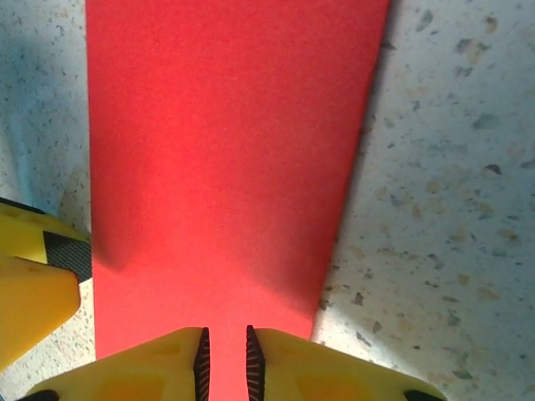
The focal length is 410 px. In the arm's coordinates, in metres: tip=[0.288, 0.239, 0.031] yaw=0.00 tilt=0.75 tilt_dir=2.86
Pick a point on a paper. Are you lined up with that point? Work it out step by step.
Paper: pixel (231, 95)
Going straight down, the gripper lands at: (286, 306)
Offset right in the picture ≈ -0.018 m
Offset up in the picture ≈ 0.054 m
Picture right, in the arm's axes = (cos(yaw), sin(yaw)) = (cos(0.00), sin(0.00)) = (1.000, 0.000)
Picture up, in the arm's axes = (-sin(yaw), cos(yaw)) = (0.000, 1.000)
Move = offset right × picture right + offset up × picture up = -0.018 × (1.000, 0.000) + 0.054 × (0.000, 1.000) = (-0.018, 0.054) m
Goal = tip + move = (0.288, 0.239) + (-0.018, 0.054) = (0.270, 0.293) m
Length of the move = √((-0.018)² + 0.054²) = 0.057 m
Lined up (within 0.02 m)? 0.057 ≥ 0.02, so no
